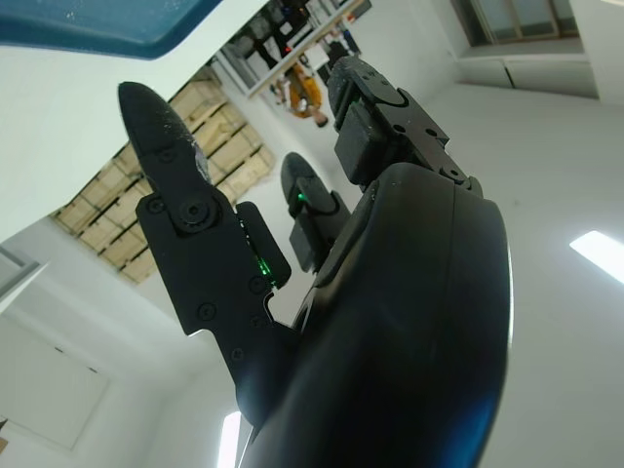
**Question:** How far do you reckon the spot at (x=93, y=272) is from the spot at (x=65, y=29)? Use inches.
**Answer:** 138.2

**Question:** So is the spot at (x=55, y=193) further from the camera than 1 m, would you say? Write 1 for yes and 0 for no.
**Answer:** 0

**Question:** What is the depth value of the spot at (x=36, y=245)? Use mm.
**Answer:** 2749

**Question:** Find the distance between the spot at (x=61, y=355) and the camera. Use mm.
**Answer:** 3072

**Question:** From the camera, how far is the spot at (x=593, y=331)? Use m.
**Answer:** 1.516

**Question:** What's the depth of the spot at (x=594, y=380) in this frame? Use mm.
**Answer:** 1363

